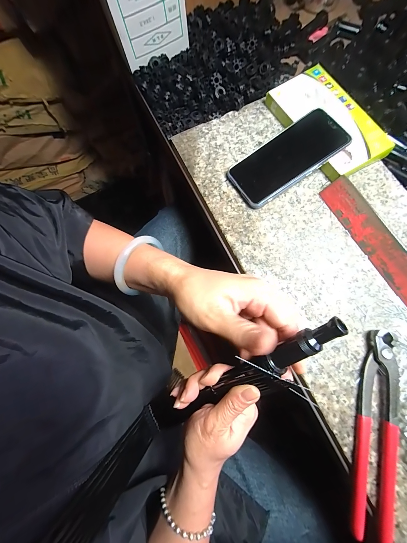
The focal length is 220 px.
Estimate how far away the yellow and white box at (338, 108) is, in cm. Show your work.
Edge pixels: (290, 79), (365, 166)
Physical size across the view ≈ 17.1 cm
Apparent size = sqrt((365 - 290)^2 + (166 - 79)^2) = 115 px
Depth = focal length * physical size / apparent size = 220 * 17.1 / 115 = 32.7 cm
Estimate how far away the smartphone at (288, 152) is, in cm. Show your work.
Edge pixels: (239, 194), (337, 124)
Physical size across the view ≈ 17.0 cm
Apparent size = sqrt((337 - 239)^2 + (194 - 124)^2) = 120 px
Depth = focal length * physical size / apparent size = 220 * 17.0 / 120 = 31.2 cm
